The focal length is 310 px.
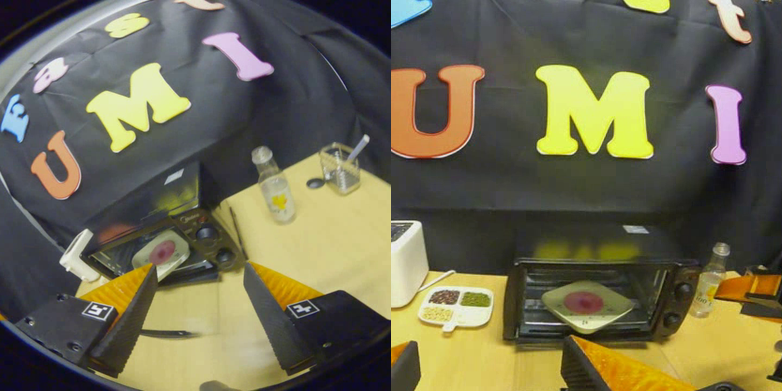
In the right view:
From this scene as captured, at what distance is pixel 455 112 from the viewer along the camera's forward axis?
27.07 inches

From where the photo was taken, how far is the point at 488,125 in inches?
28.21

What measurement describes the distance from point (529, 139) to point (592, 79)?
0.261m

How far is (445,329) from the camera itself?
431 mm

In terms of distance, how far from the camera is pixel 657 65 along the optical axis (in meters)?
0.807

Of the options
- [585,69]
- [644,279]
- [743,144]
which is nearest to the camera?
[644,279]

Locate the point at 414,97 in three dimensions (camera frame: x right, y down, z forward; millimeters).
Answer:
(-422, -303, 646)

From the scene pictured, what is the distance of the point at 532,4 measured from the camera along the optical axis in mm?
686

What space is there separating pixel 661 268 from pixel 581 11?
0.781 meters

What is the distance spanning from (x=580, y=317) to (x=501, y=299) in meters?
0.217

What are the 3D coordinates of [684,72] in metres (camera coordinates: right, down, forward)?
(0.331, -0.422, 0.825)

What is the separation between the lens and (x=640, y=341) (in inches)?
18.83

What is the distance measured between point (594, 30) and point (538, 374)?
926mm

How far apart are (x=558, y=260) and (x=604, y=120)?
1.655 feet

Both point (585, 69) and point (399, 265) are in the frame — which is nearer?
point (399, 265)

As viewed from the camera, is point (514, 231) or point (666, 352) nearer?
point (666, 352)

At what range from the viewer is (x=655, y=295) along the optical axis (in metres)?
0.497

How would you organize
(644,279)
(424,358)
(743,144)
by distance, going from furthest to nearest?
(743,144), (644,279), (424,358)

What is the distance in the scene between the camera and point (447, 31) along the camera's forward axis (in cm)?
64.4

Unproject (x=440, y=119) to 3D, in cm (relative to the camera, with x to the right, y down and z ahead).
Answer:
(-35.9, -23.2, 68.0)

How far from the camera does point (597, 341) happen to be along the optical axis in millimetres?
466

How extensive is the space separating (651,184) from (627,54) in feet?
1.388

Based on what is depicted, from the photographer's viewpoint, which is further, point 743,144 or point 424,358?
point 743,144
